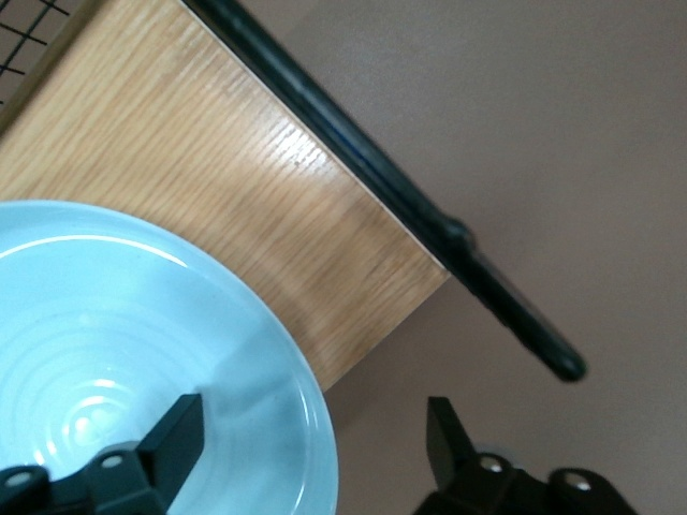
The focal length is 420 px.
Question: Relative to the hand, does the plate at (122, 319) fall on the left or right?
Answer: Left.

